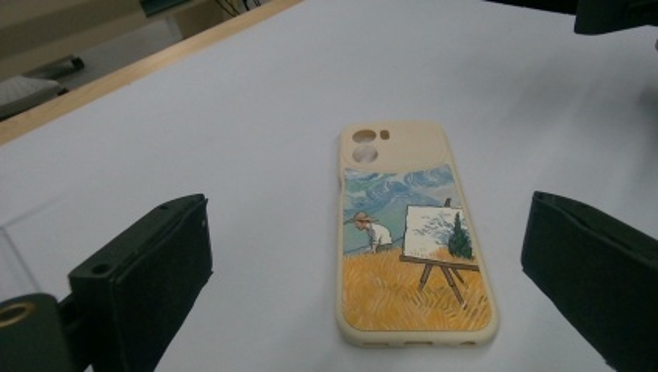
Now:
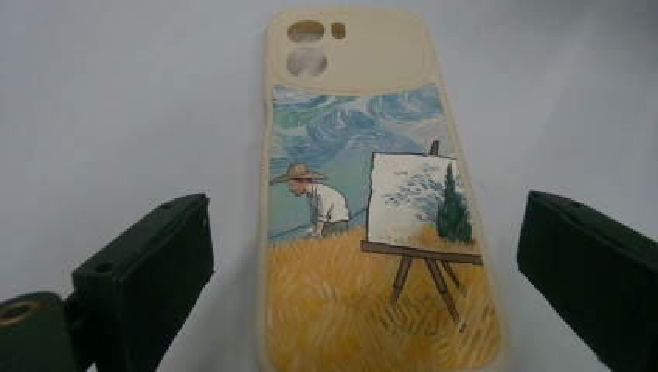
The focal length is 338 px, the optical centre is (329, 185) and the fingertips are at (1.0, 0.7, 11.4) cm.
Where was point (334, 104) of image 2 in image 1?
[382, 178]
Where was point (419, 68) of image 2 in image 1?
[438, 155]
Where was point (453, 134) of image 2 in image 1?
[461, 194]
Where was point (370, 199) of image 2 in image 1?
[405, 231]
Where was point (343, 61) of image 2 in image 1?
[388, 153]
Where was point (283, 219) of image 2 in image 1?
[352, 242]
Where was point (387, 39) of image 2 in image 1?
[417, 138]
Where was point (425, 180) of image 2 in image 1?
[441, 221]
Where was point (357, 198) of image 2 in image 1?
[397, 231]
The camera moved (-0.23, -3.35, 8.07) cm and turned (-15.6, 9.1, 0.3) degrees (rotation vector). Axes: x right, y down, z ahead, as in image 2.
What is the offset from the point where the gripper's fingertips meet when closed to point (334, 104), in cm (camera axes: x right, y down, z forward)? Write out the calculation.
Match in image 1: (382, 178)
Lens distortion: small
Without the rotation = (382, 178) rotated by (15.6, -9.1, -0.3) degrees = (328, 83)
Disparity in y = 83 − 104 = -21 px
Pixels from centre = 83 − 185 = -102 px
Depth = (focal length × move down − pixels from centre × move ahead) ÷ disparity = (338 × (-3.35) − (-102) × 8.07) ÷ (-21) = (-1132.3 − (-823.14)) ÷ (-21) = -309.16 ÷ (-21) = 14.7 cm
Right of the camera = (x − centre x) × depth ÷ focal length = (334 − 329) × 14.7 ÷ 338 = 0.2 cm
Down from the camera = (y − centre y) × depth ÷ focal length = (104 − 185) × 14.7 ÷ 338 = -3.5 cm
From the fingertips = (right, down, depth) − fingertips = (0.2, -3.5, 14.7) − (1.0, 0.7, 11.4) = (-0.8, -4.2, 3.3) cm
Is that point where the fingertips would close? no
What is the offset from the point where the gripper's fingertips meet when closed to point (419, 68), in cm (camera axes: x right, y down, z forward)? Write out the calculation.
Match in image 1: (438, 155)
Lens distortion: small
Without the rotation = (438, 155) rotated by (15.6, -9.1, -0.3) degrees = (385, 60)
Disparity in x = 385 − 419 = -34 px
Pixels from centre = 385 − 329 = 56 px
Depth = (focal length × move right − pixels from centre × move ahead) ÷ disparity = (338 × (-0.23) − 56 × 8.07) ÷ (-34) = (-77.74 − 451.92) ÷ (-34) = -529.66 ÷ (-34) = 15.6 cm
Right of the camera = (x − centre x) × depth ÷ focal length = (419 − 329) × 15.6 ÷ 338 = 4.2 cm
Down from the camera = (y − centre y) × depth ÷ focal length = (68 − 185) × 15.6 ÷ 338 = -5.4 cm
From the fingertips = (right, down, depth) − fingertips = (4.2, -5.4, 15.6) − (1.0, 0.7, 11.4) = (3.2, -6.1, 4.2) cm
Is that point where the fingertips would close? no
